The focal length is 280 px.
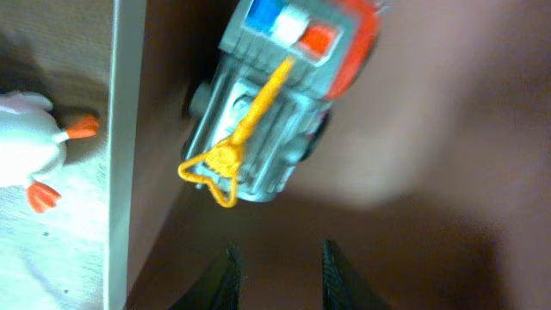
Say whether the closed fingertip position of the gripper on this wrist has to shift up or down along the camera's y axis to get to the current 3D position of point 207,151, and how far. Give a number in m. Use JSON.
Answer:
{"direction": "up", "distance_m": 0.036}

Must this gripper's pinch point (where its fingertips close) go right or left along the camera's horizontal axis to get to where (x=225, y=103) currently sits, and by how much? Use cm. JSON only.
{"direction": "left", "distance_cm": 1.8}

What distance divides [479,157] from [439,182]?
2.6 centimetres

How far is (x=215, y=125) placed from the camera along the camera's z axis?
0.370 ft

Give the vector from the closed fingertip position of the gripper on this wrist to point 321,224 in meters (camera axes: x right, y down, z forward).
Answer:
(0.033, 0.013, 0.094)

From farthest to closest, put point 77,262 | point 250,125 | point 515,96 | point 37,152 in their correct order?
point 77,262
point 37,152
point 515,96
point 250,125

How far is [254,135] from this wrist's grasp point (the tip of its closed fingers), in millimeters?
46

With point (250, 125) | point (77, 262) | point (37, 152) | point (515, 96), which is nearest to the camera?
point (250, 125)

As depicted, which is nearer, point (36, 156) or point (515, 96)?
point (515, 96)

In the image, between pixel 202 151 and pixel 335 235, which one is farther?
pixel 335 235

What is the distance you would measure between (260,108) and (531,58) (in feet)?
0.483

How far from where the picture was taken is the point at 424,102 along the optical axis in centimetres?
15.7

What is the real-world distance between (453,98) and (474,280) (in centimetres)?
12.0

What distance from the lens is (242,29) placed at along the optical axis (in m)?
0.094

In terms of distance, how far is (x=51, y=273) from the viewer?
0.802ft

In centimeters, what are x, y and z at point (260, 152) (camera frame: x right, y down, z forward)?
(-0.5, 0.0, 11.6)

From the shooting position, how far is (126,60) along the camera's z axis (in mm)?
84

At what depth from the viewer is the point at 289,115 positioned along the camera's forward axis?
0.358 feet

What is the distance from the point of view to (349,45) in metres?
0.097

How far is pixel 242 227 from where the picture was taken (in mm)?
196

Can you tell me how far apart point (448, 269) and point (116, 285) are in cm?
19.5

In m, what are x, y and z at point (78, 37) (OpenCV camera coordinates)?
(-0.125, -0.075, 0.178)

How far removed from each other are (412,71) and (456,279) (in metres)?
0.140

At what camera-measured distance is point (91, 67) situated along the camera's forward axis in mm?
182

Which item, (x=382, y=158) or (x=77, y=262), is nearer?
(x=382, y=158)

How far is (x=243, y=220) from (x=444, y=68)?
15.4 centimetres

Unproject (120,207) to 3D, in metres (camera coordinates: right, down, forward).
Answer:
(-0.056, 0.019, 0.102)
